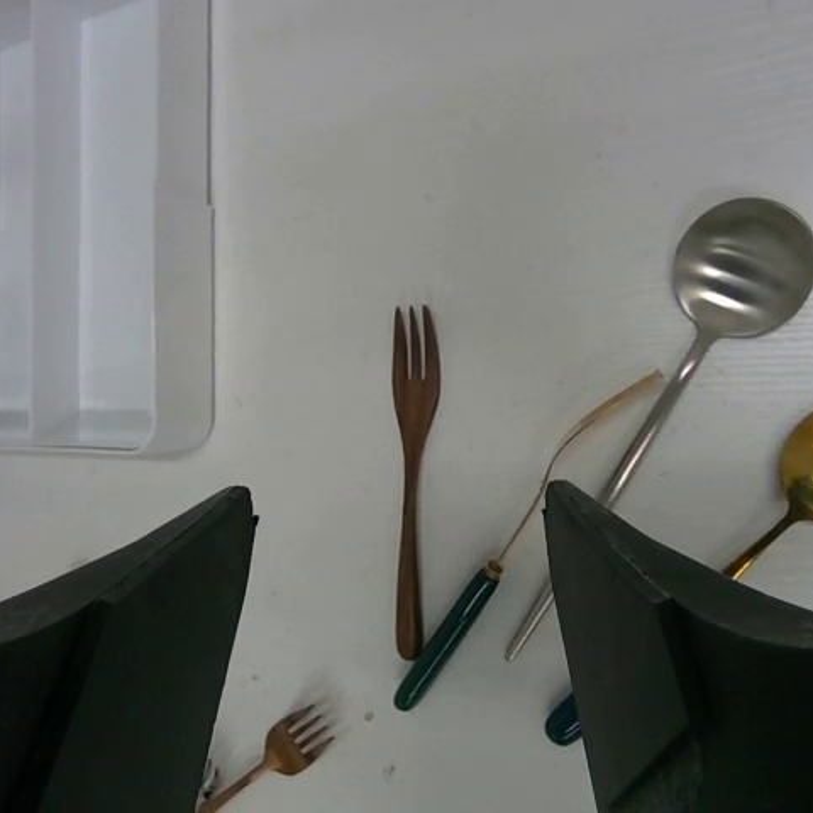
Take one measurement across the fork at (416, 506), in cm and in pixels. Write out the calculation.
Actual span ≈ 16.0 cm
Edge pixels: (416, 315), (416, 658)
Apparent span = 658 - 315 = 343 px
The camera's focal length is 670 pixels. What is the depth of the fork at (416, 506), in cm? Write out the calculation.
Depth = focal length · actual span / apparent span = 670 · 16.0 / 343 = 31.3 cm
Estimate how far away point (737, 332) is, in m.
0.253
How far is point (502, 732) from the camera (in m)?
0.298
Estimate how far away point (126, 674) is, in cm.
8.5
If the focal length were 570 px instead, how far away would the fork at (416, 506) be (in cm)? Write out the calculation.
Depth = focal length · actual span / apparent span = 570 · 16.0 / 343 = 26.6 cm
